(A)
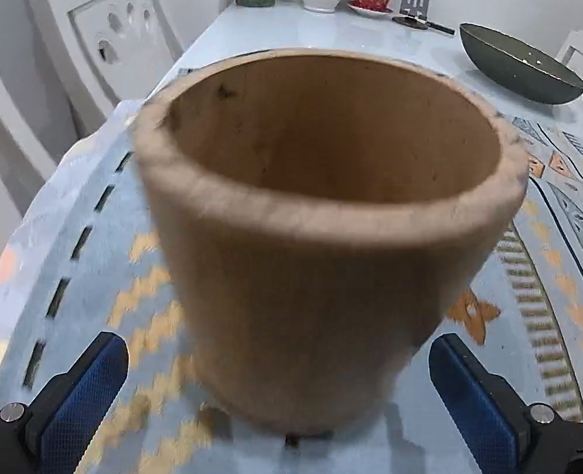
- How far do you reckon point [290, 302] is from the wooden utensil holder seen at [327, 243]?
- About 0.016 m.
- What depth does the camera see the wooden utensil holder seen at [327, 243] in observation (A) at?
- About 0.051 m.
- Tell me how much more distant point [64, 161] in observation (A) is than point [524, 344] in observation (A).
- About 0.081 m.
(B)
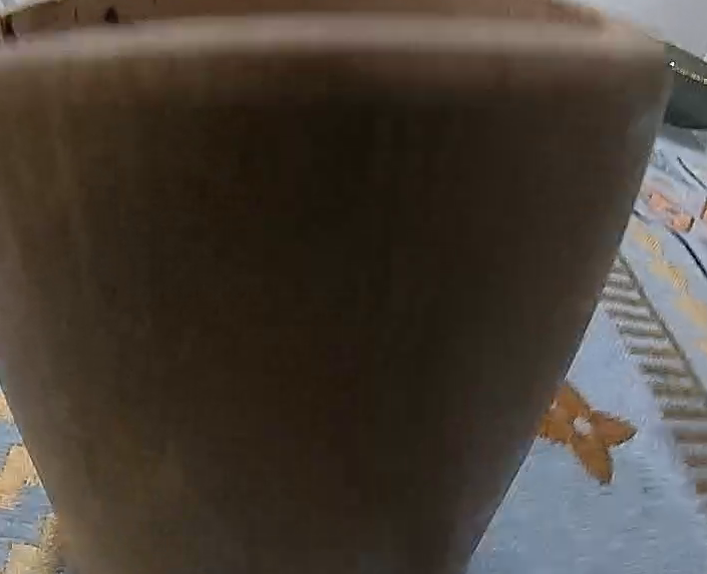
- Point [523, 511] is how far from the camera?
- About 0.156 m.
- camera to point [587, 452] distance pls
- About 0.178 m.
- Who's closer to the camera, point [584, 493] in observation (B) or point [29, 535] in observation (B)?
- Point [29, 535] in observation (B).
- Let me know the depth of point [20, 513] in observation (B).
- About 0.130 m.
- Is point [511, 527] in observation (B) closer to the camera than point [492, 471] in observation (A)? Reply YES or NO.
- NO.
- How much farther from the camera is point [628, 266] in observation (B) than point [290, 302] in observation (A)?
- 0.216 m.
